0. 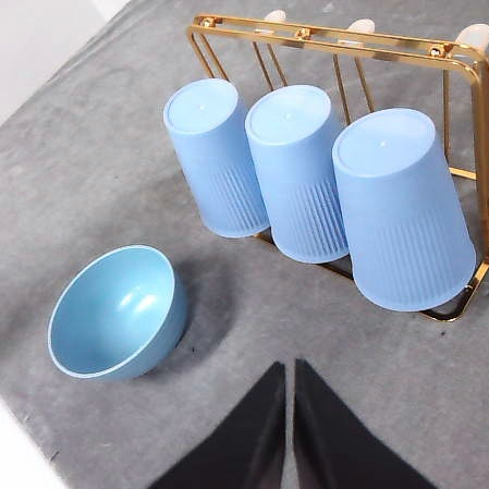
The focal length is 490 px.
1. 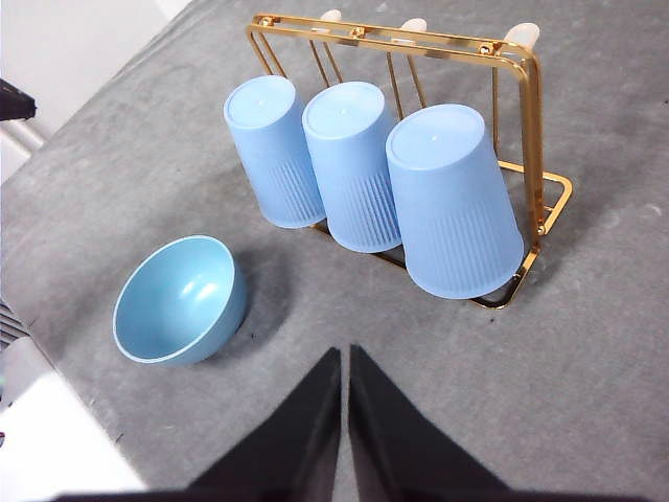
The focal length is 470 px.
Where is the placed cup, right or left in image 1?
right

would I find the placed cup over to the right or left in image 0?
right

